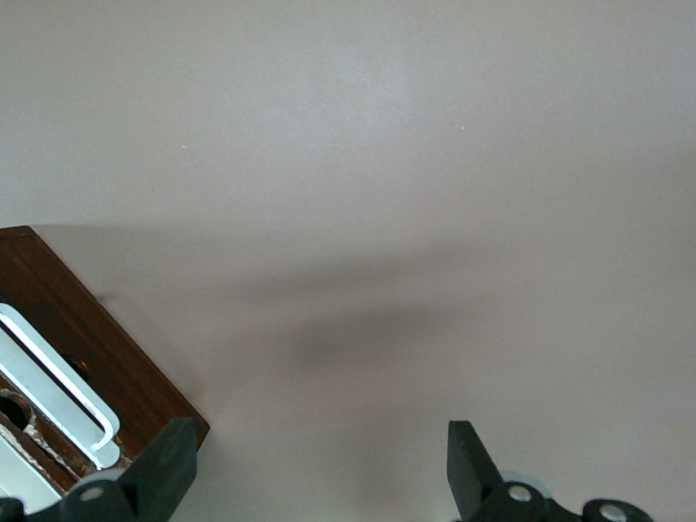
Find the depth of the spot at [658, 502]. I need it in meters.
around 0.633m
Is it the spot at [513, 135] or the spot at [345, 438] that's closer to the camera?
the spot at [513, 135]
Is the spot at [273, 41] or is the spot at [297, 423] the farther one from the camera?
the spot at [297, 423]
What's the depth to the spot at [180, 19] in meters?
around 0.481m
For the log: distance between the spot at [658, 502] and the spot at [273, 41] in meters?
around 0.834m
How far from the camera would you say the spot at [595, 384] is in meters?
around 0.588m
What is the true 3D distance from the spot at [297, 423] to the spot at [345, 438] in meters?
around 0.074m
